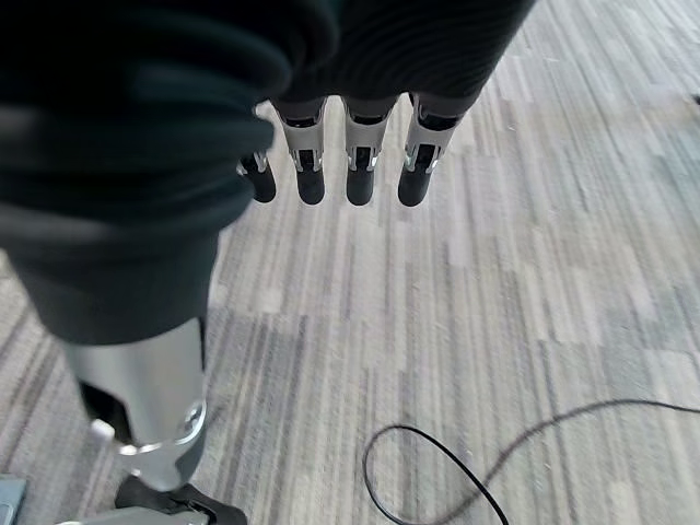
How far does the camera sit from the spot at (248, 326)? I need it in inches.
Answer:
Roughly 23.8 inches.
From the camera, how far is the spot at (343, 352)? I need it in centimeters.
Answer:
Approximately 59.6 centimeters.
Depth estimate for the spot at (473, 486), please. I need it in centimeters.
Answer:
About 51.5 centimeters from the camera.
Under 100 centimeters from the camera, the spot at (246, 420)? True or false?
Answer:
true
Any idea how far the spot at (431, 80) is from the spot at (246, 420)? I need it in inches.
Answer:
Best guess: 21.7 inches.
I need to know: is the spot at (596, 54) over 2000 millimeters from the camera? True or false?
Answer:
false
